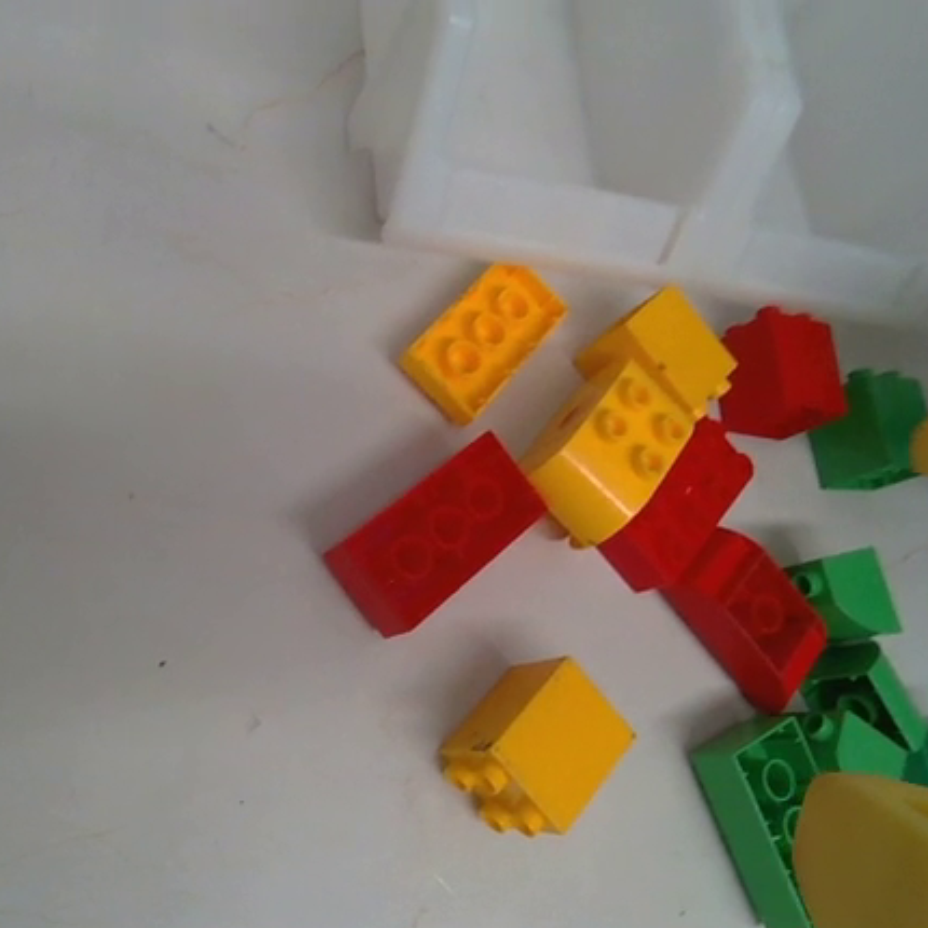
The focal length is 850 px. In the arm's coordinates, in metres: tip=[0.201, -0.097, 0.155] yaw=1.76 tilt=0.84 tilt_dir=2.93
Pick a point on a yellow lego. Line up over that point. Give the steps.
Yellow lego: at (544, 739)
Going straight down, the gripper lands at: (155, 797)
Offset right in the picture ≈ 0.099 m
Offset up in the picture ≈ 0.014 m
Picture right, in the arm's axes = (cos(yaw), sin(yaw)) = (cos(1.76), sin(1.76)) = (-0.188, 0.982)
Picture up, in the arm's axes = (-sin(yaw), cos(yaw)) = (-0.982, -0.188)
Move = offset right * picture right + offset up * picture up = 0.099 * (-0.188, 0.982) + 0.014 * (-0.982, -0.188) = (-0.032, 0.095) m
New position = tip + move = (0.201, -0.097) + (-0.032, 0.095) = (0.169, -0.002) m
Distance to move = sqrt((-0.032)^2 + 0.095^2) = 0.100 m
Already lined up (within 0.02 m)? 0.100 >= 0.02, so no
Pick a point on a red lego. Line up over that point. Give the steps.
Red lego: at (445, 529)
Going straight down, the gripper lands at: (155, 797)
Offset right in the picture ≈ 0.075 m
Offset up in the picture ≈ 0.073 m
Picture right, in the arm's axes = (cos(yaw), sin(yaw)) = (cos(1.76), sin(1.76)) = (-0.188, 0.982)
Picture up, in the arm's axes = (-sin(yaw), cos(yaw)) = (-0.982, -0.188)
Move = offset right * picture right + offset up * picture up = 0.075 * (-0.188, 0.982) + 0.073 * (-0.982, -0.188) = (-0.086, 0.060) m
New position = tip + move = (0.201, -0.097) + (-0.086, 0.060) = (0.115, -0.037) m
Distance to move = sqrt((-0.086)^2 + 0.060^2) = 0.105 m
Already lined up (within 0.02 m)? 0.105 >= 0.02, so no
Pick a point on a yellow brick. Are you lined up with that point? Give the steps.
Yellow brick: at (665, 333)
Going straight down, the gripper lands at: (155, 797)
Offset right in the picture ≈ 0.158 m
Offset up in the picture ≈ 0.148 m
Picture right, in the arm's axes = (cos(yaw), sin(yaw)) = (cos(1.76), sin(1.76)) = (-0.188, 0.982)
Picture up, in the arm's axes = (-sin(yaw), cos(yaw)) = (-0.982, -0.188)
Move = offset right * picture right + offset up * picture up = 0.158 * (-0.188, 0.982) + 0.148 * (-0.982, -0.188) = (-0.175, 0.127) m
New position = tip + move = (0.201, -0.097) + (-0.175, 0.127) = (0.026, 0.030) m
Distance to move = sqrt((-0.175)^2 + 0.127^2) = 0.216 m
Lined up (within 0.02 m)? 0.216 >= 0.02, so no
